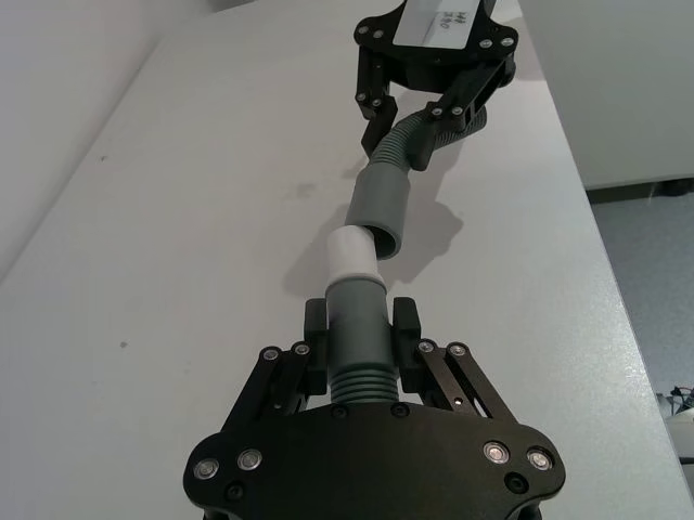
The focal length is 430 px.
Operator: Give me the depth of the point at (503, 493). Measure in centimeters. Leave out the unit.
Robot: 8.9
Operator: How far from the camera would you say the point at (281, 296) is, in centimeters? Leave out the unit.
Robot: 28.3
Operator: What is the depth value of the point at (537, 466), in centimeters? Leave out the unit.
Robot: 9.4
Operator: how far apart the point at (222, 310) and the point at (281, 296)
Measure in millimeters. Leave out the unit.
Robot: 40
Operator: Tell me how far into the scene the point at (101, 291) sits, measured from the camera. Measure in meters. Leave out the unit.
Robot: 0.311
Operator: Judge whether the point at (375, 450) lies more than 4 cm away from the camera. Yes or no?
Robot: Yes
